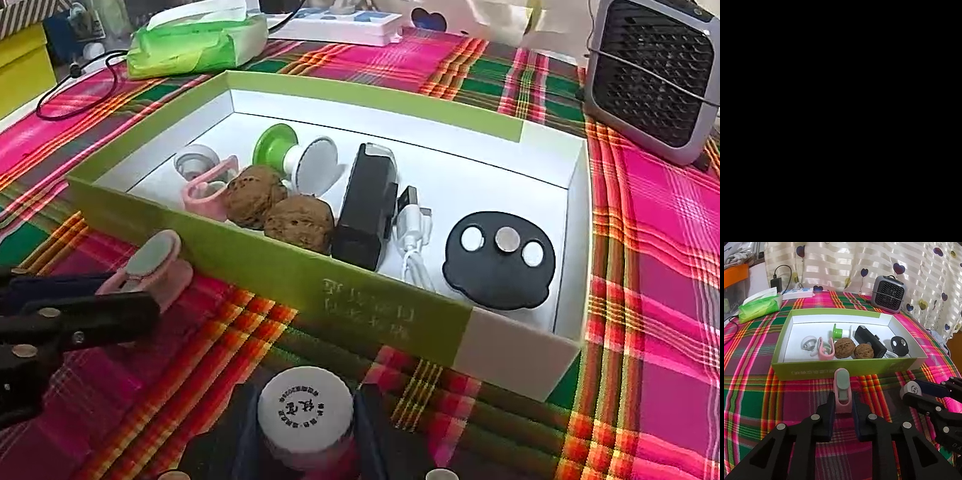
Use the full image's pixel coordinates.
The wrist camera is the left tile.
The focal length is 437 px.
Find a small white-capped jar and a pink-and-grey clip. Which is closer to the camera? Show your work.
Small white-capped jar: at (306, 416), depth ≈ 11.6 cm
Pink-and-grey clip: at (155, 267), depth ≈ 16.7 cm
Comparison: 11.6 < 16.7
Answer: small white-capped jar
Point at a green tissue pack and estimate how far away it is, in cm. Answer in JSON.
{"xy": [198, 39], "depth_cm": 37.6}
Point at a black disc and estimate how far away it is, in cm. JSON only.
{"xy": [501, 260], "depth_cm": 16.0}
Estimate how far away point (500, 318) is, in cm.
12.2
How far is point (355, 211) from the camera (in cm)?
17.7
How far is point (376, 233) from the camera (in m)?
0.167
